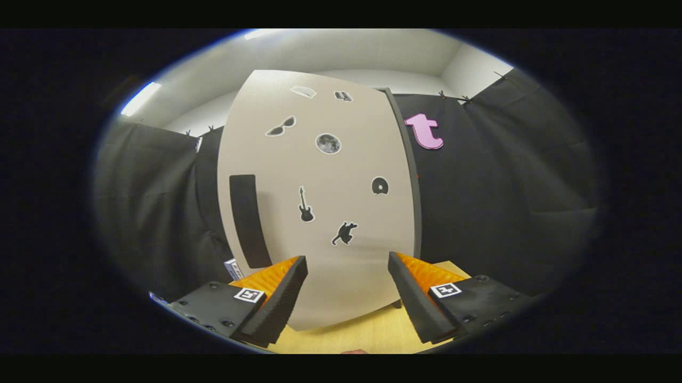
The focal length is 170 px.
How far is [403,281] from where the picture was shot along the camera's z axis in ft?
0.358

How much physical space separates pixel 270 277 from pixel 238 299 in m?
0.042

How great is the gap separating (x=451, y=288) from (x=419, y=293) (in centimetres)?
2.0

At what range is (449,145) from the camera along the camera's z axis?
818 millimetres

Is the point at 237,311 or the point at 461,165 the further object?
the point at 461,165

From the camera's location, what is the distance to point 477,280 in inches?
2.98

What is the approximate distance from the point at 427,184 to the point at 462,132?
1.547 ft

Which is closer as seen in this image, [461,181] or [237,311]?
[237,311]

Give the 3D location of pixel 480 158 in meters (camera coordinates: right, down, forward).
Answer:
(0.808, -0.272, 0.786)

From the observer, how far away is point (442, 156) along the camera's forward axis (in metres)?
0.826

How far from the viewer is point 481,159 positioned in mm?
786

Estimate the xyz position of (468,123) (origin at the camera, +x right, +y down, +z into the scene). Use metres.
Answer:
(0.778, -0.543, 0.800)

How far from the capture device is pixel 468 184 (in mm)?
802

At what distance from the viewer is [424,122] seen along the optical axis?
0.837 m

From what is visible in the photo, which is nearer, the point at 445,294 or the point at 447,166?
the point at 445,294

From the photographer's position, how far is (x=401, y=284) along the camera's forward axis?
112mm

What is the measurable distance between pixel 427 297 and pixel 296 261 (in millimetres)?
112

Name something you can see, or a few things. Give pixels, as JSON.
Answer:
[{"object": "light wooden tabletop", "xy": [367, 332]}, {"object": "small box", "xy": [233, 268]}, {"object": "dark vertical handle", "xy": [249, 221]}, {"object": "beige cabinet door", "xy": [331, 213]}]
